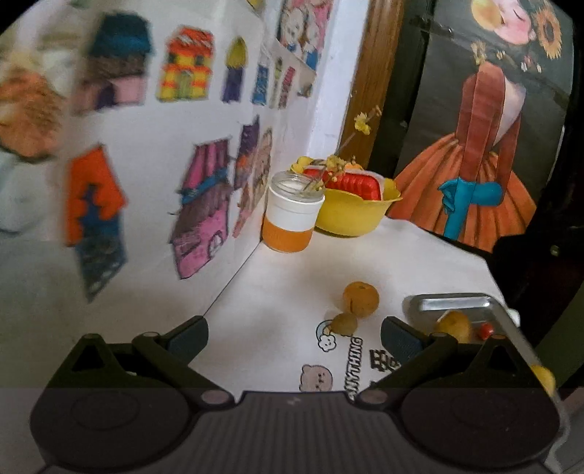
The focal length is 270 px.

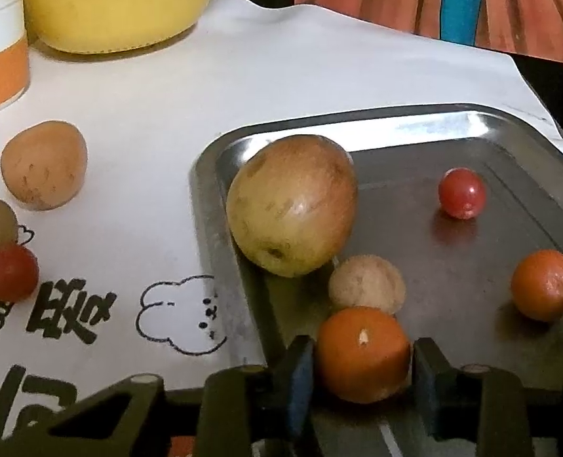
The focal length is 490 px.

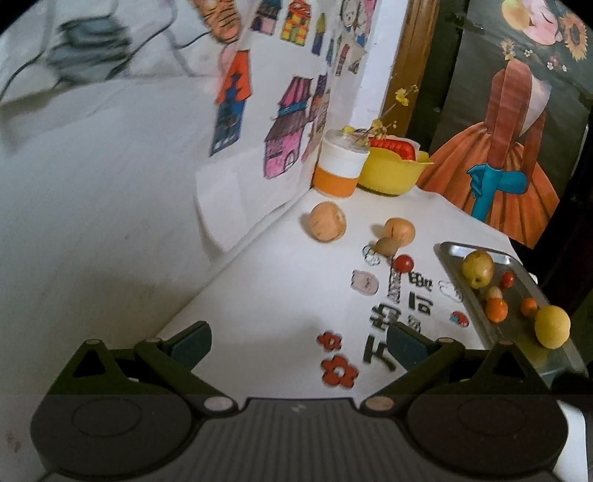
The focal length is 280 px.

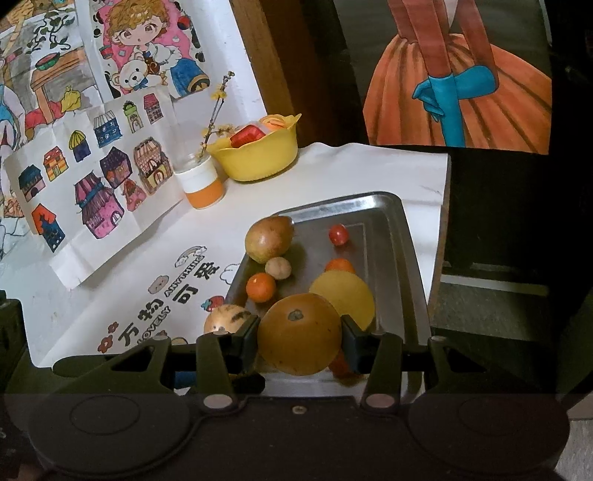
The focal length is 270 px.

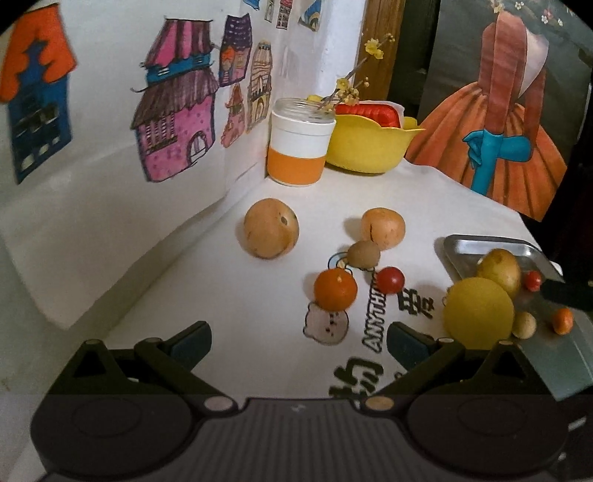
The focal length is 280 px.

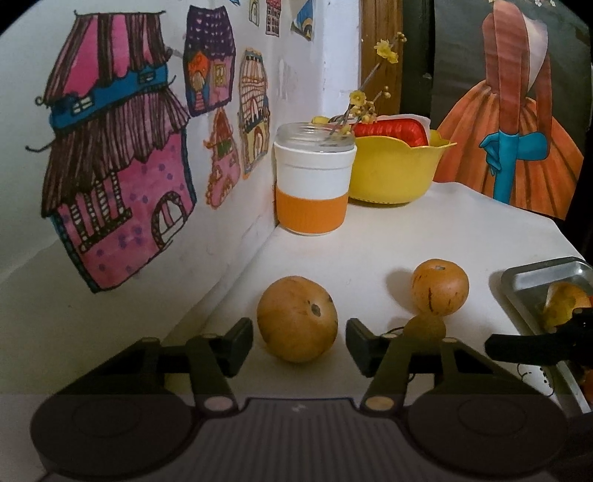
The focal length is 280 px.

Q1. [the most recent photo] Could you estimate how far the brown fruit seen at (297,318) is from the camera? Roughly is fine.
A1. 14 cm

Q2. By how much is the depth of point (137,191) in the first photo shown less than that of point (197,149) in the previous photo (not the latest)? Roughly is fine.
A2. 6 cm

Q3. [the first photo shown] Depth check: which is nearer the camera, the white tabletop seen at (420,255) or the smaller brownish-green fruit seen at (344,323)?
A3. The smaller brownish-green fruit

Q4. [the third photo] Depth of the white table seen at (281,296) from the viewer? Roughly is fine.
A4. 25 cm

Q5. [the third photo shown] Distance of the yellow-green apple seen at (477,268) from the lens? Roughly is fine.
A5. 32 cm

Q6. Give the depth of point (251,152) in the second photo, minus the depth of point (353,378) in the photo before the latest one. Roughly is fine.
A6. 10 cm

